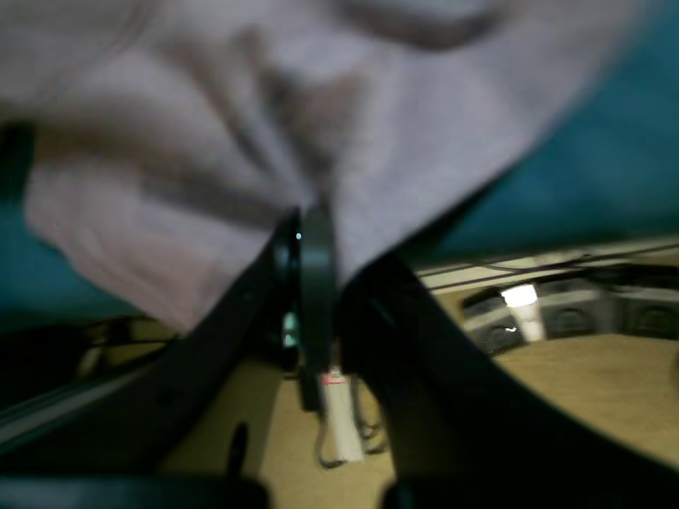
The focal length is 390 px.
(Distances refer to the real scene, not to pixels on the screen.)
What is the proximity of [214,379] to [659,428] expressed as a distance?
39.45 inches

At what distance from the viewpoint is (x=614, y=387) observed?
2.563ft

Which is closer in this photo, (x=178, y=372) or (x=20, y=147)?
(x=178, y=372)

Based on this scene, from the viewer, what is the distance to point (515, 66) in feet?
0.33

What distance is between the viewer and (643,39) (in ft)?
0.29

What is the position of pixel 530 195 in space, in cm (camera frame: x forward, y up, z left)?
(10.2, 1.5, -5.0)

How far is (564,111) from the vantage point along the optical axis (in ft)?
0.32

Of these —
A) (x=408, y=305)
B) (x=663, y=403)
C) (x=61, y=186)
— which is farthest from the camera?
(x=663, y=403)

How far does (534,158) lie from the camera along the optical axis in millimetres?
101

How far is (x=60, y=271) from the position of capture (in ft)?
0.58

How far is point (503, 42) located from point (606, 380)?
0.90 m

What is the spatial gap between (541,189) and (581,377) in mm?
867

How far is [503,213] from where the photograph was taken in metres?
0.10

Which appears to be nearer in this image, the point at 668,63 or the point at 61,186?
the point at 668,63

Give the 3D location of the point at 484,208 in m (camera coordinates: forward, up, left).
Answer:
(0.106, 0.012, -0.039)

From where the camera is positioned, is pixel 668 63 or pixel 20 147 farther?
pixel 20 147

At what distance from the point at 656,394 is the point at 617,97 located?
915 millimetres

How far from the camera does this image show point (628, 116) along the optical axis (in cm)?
9.3

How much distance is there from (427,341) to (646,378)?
36.66 inches

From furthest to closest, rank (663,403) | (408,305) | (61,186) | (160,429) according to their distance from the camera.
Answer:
(663,403) > (61,186) > (408,305) > (160,429)

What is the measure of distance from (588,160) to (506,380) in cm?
6.6

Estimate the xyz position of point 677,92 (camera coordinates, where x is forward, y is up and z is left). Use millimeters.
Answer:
(89, 37, -77)

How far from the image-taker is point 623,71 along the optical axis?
9.2 centimetres
